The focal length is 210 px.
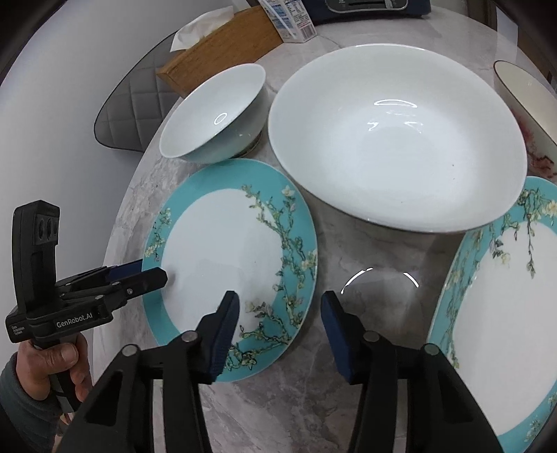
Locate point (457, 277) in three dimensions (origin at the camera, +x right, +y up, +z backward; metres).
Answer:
(0.087, -0.018, -0.076)

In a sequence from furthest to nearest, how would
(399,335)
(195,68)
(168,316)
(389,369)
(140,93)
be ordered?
1. (140,93)
2. (195,68)
3. (168,316)
4. (399,335)
5. (389,369)

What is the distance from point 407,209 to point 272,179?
10.0 centimetres

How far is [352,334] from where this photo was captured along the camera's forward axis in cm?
7.7

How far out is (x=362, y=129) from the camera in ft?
0.485

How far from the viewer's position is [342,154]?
0.150 m

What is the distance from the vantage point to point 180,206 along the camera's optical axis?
0.205 meters

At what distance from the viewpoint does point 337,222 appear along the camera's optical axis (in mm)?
140

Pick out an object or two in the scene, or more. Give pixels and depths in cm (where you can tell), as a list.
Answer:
- large white bowl (397, 139): 13.5 cm
- smaller white bowl (216, 115): 20.6 cm
- wooden tissue box (222, 45)
- dark-rimmed bowl (522, 101)
- carton (292, 17)

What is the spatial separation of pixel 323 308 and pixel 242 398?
0.104 m

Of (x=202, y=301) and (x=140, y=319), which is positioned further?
(x=140, y=319)

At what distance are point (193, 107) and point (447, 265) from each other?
271 mm

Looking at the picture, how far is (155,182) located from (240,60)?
238 millimetres

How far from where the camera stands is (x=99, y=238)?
614mm

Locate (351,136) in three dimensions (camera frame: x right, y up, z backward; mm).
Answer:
(58, 84, -150)

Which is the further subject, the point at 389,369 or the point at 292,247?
the point at 292,247

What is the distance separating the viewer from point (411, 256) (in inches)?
4.47

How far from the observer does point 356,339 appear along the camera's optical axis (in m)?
0.074
